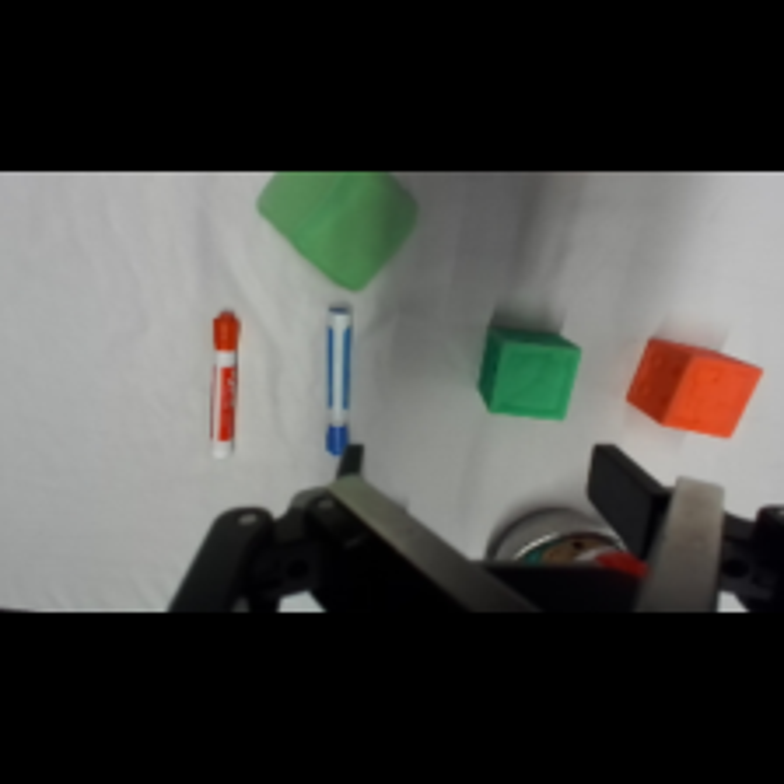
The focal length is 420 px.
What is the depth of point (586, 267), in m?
0.32
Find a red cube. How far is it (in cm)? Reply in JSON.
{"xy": [694, 386], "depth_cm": 29.6}
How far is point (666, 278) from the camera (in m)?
0.32
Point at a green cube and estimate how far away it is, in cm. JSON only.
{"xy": [530, 369], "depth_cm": 29.7}
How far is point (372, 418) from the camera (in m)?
0.36
